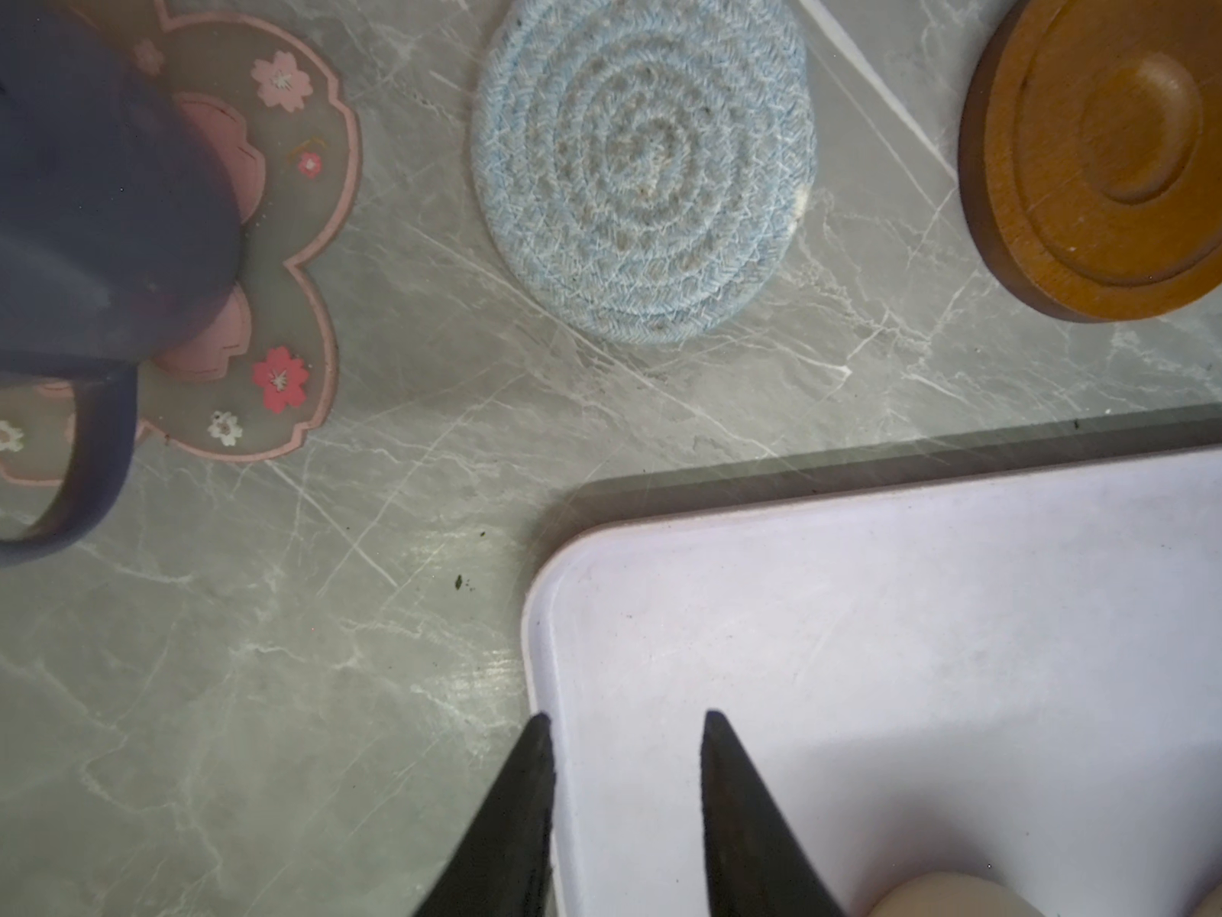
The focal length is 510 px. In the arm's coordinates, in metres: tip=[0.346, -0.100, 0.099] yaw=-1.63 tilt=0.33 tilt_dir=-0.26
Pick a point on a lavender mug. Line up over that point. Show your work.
Lavender mug: pixel (47, 182)
Where the gripper would land: (606, 572)
Error right in the picture ≈ -0.102 m
Error up in the picture ≈ 0.095 m
Picture right, in the arm's axes = (cos(yaw), sin(yaw)) = (cos(-1.63), sin(-1.63)) = (-0.059, -0.998)
Picture up, in the arm's axes = (-sin(yaw), cos(yaw)) = (0.998, -0.059)
Move = error right × picture right + error up × picture up = -0.102 × (-0.059, -0.998) + 0.095 × (0.998, -0.059) = (0.101, 0.096) m
New position = tip + move = (0.346, -0.100) + (0.101, 0.096) = (0.447, -0.004) m
Distance to move = √(0.101² + 0.096²) = 0.139 m
Lined up before the move (within 0.02 m)? 0.139 ≥ 0.02, so no
